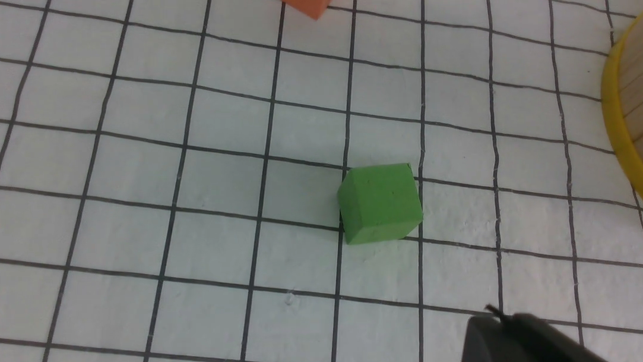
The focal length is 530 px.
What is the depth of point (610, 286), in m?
0.328
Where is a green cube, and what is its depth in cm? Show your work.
Pixel: (380, 202)
Opposite edges: (339, 208), (419, 198)
Apparent span = √((419 − 339)² + (208 − 198)²) = 81 px
Actual span ≈ 4.5 cm
Distance = focal length × actual span ÷ apparent span = 530 × 4.5 ÷ 81 = 29.4 cm
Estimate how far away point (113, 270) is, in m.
0.283
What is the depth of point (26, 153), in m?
0.298
